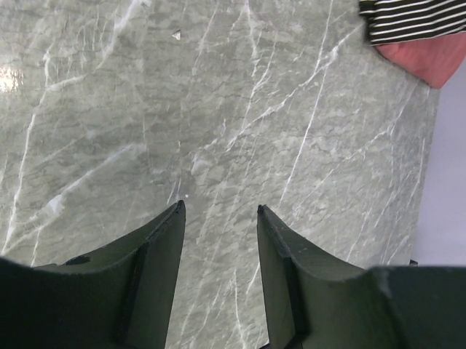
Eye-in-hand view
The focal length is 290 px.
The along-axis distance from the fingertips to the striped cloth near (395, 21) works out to 342 millimetres.
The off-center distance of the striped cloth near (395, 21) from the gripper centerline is 232 millimetres right.
